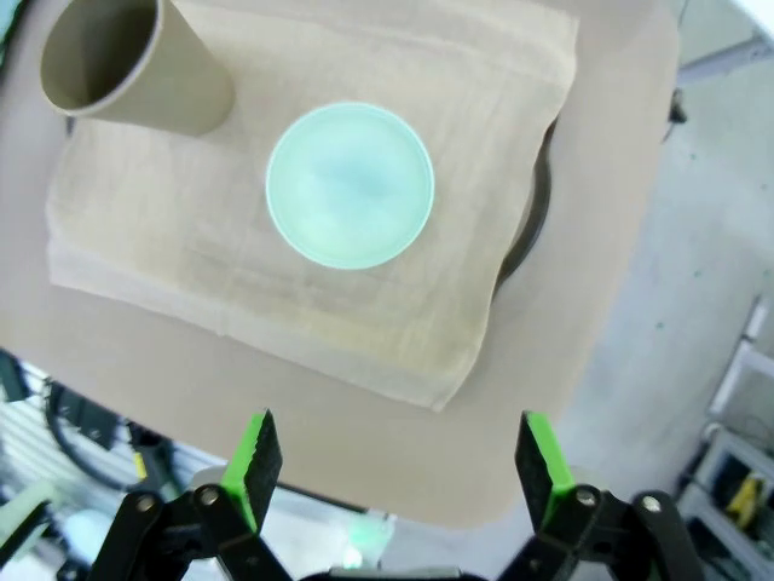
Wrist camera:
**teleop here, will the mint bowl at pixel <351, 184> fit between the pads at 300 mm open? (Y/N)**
Y.

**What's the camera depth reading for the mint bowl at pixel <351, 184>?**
Depth: 303 mm.

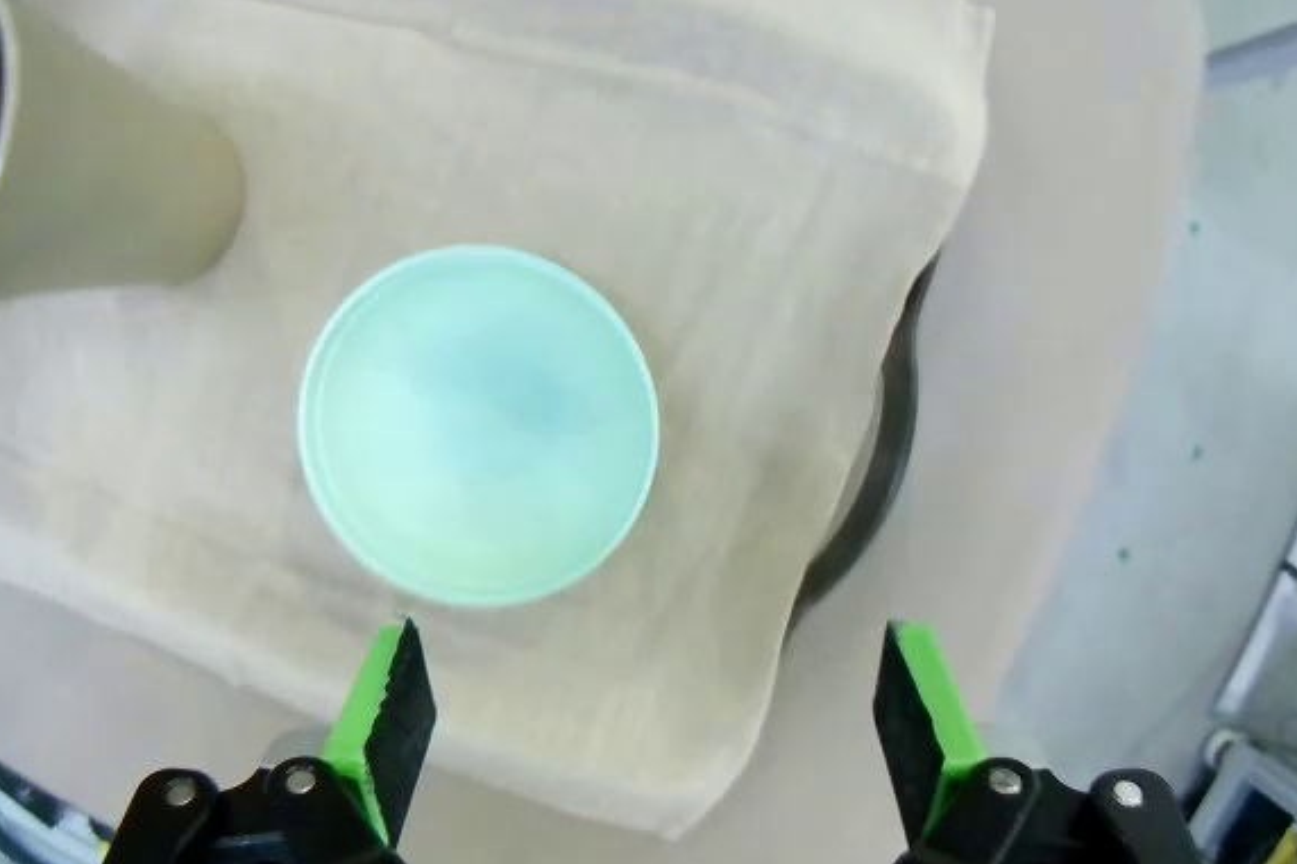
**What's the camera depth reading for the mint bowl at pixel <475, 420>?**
Depth: 270 mm.

